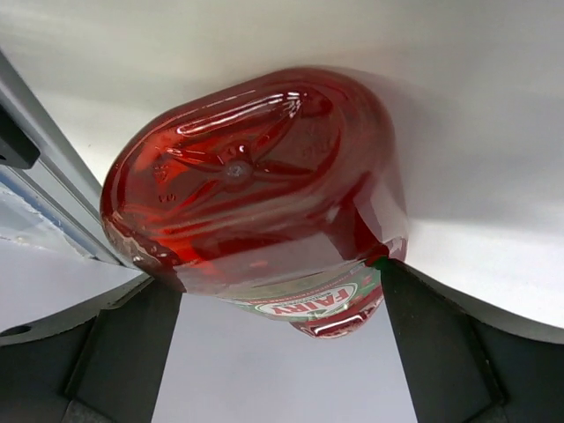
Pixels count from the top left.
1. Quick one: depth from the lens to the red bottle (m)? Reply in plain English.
It's roughly 0.100 m from the lens.
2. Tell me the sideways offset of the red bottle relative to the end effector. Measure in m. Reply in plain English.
Should be 0.007 m to the left.
